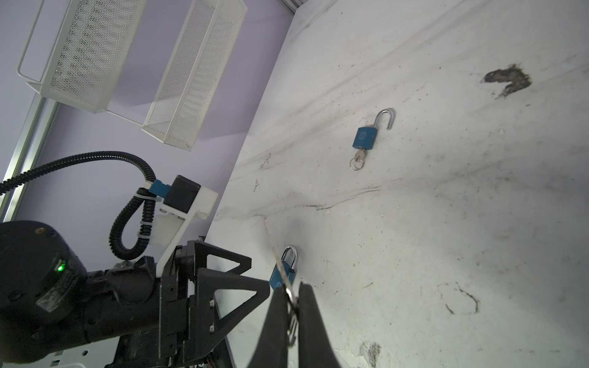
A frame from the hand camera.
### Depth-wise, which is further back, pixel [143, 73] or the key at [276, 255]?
pixel [143, 73]

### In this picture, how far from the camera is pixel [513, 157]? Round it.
15 centimeters

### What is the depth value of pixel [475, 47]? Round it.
19 centimeters

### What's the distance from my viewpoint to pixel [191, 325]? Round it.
18 centimeters

